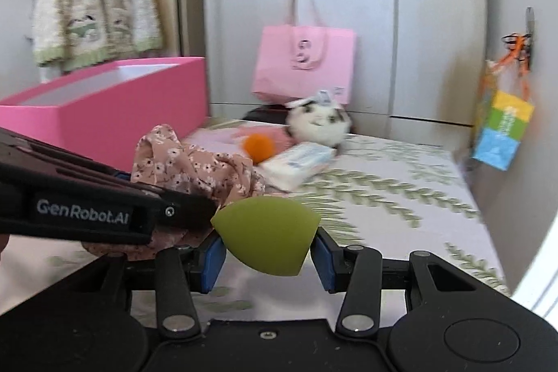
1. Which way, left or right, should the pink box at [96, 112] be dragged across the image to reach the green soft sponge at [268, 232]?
right
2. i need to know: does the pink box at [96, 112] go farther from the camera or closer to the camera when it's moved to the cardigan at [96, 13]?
farther
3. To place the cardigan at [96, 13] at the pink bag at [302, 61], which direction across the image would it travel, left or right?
right
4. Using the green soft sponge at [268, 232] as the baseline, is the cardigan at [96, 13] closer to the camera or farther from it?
farther
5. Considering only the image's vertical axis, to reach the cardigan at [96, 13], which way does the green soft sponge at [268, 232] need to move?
up
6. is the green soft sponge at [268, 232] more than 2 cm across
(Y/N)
Y
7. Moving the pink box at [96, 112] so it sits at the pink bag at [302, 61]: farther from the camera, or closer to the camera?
farther
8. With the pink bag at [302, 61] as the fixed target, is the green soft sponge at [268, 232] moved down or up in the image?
up
